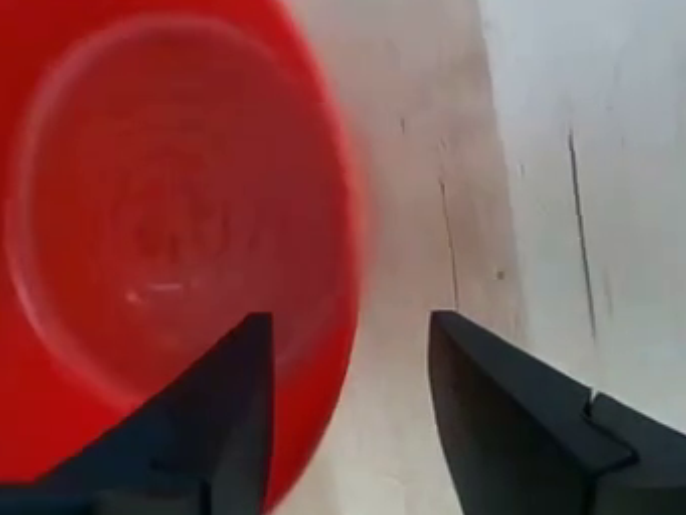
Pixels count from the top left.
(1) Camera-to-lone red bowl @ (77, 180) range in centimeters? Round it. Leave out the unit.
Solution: 15
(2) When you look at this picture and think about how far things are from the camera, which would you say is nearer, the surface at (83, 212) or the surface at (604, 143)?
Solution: surface at (604, 143)
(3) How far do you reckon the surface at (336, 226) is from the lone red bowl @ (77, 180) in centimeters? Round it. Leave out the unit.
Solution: 7
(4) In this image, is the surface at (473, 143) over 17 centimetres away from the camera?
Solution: no
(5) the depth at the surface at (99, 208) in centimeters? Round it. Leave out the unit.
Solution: 15
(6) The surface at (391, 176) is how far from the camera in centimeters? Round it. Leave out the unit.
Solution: 13
